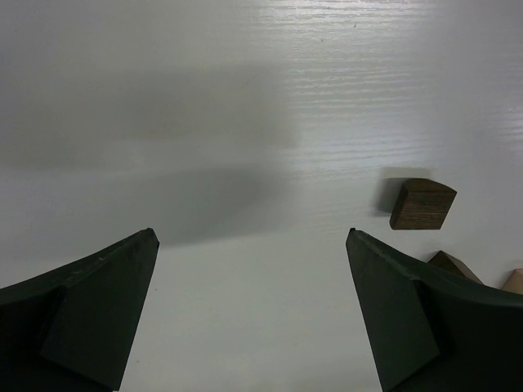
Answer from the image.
Operator: how far do the fingers have to go forward to get to the dark block at (x=423, y=202)
(in cm) Format: JSON
Robot: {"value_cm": 4.1}
Operator: Can you see if the dark block at (x=423, y=202) is left of the fingertips? Format: JSON
Robot: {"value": false}
